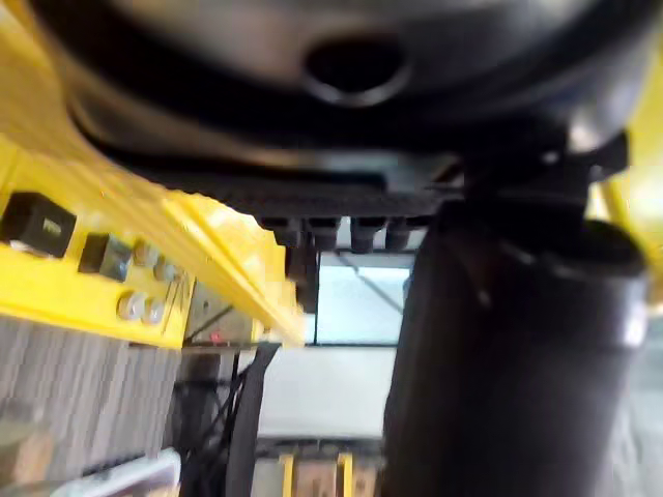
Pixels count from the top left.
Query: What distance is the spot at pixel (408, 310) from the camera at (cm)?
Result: ~5.4 cm.
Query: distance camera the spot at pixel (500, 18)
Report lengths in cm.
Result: ~3.5 cm.
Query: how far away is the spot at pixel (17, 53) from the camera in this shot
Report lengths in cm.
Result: ~8.2 cm.
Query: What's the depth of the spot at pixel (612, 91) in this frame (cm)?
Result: ~4.1 cm.
